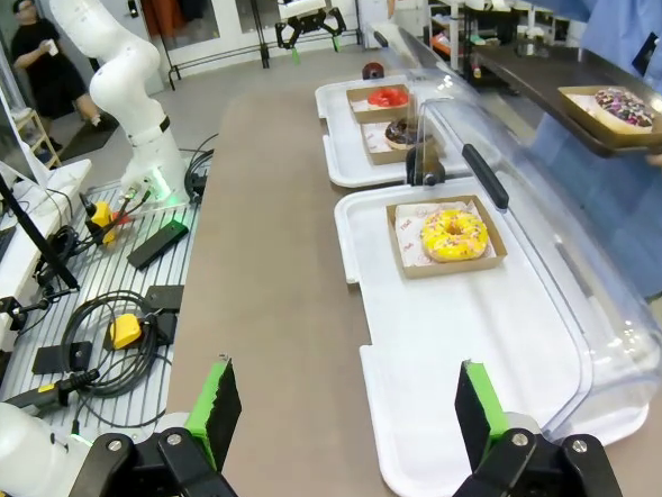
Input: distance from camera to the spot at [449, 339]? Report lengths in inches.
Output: 17.8 in
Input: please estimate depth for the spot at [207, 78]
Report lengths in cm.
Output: 363.5 cm
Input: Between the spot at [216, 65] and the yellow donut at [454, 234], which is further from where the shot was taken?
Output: the spot at [216, 65]
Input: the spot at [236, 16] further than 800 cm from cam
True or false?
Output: false
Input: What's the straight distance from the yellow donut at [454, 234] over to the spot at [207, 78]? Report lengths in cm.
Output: 376.9 cm
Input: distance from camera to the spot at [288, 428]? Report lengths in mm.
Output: 405 mm
